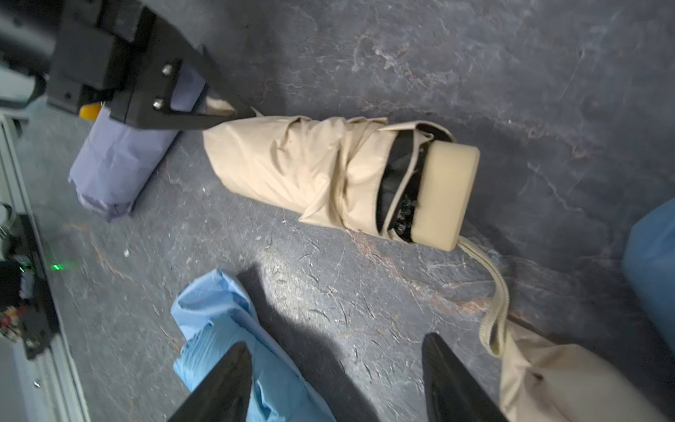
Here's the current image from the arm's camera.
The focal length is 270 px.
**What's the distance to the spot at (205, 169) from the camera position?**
Approx. 262 millimetres.

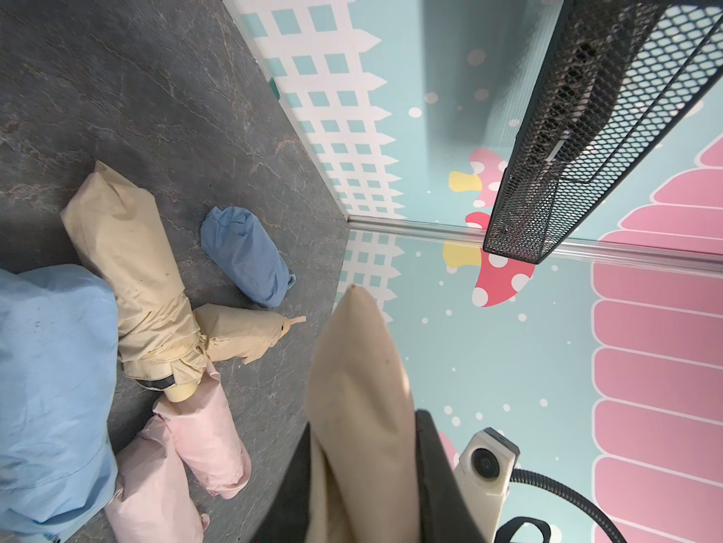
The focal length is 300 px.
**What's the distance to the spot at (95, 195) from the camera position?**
Approx. 191 millimetres.

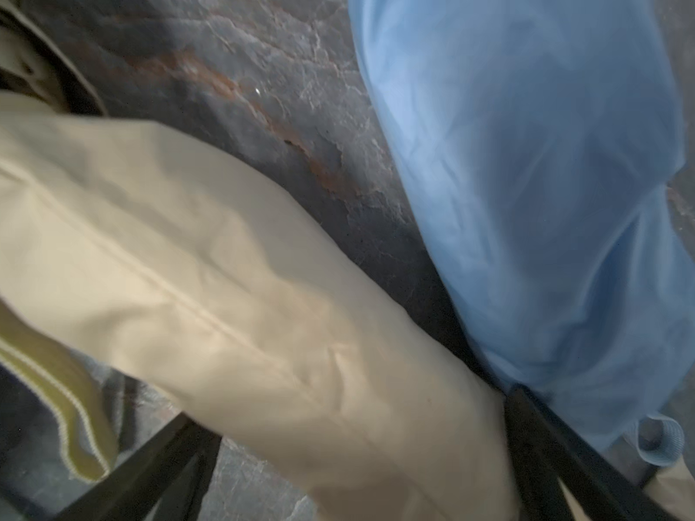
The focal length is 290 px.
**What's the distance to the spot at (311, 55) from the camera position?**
Approx. 101 millimetres.

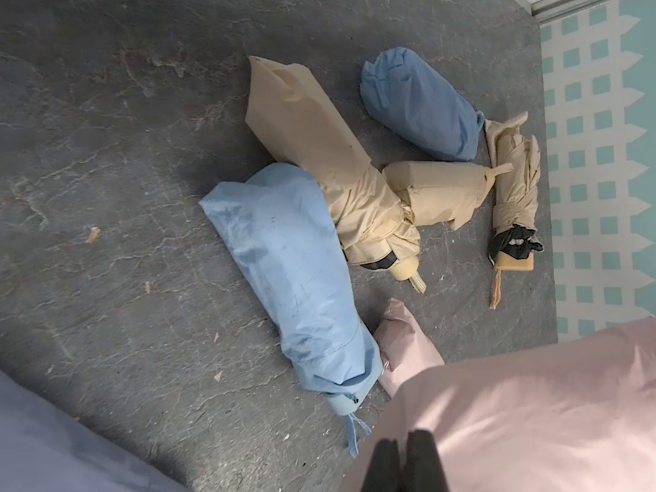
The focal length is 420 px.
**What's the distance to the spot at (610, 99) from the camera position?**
Approx. 659 millimetres.

